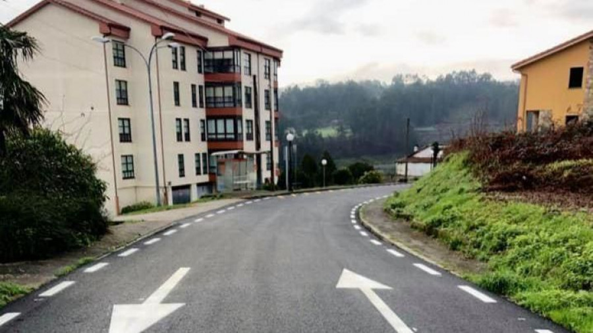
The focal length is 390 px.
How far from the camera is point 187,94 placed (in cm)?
3216

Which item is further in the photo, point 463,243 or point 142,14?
point 142,14

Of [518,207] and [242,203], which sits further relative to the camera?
[242,203]

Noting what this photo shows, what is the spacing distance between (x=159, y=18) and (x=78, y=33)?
7.16 m

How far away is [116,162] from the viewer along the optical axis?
28344mm

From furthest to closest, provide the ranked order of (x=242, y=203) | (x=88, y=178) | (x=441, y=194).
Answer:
1. (x=242, y=203)
2. (x=441, y=194)
3. (x=88, y=178)

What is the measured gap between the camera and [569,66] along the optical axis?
21250 millimetres

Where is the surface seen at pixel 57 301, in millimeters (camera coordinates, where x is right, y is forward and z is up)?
(-2989, 4863, -1682)

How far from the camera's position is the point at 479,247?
755 centimetres

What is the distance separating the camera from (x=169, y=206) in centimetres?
1892

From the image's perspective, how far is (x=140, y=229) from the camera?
35.6ft

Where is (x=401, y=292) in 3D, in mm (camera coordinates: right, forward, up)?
(1428, 5281, -1710)

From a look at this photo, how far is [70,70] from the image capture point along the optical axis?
27.6 m

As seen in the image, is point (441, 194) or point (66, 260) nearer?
point (66, 260)

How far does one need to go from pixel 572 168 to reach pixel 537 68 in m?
15.5

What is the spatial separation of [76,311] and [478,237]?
22.9 feet

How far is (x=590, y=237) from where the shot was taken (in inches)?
230

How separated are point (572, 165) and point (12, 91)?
1254cm

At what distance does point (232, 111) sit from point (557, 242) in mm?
30356

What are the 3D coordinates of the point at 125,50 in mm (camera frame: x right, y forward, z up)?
(-12572, 28578, 8527)

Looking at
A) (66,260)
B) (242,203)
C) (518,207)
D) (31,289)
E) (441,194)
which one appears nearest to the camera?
(31,289)

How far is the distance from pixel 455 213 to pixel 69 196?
9.07 metres

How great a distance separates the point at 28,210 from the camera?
273 inches
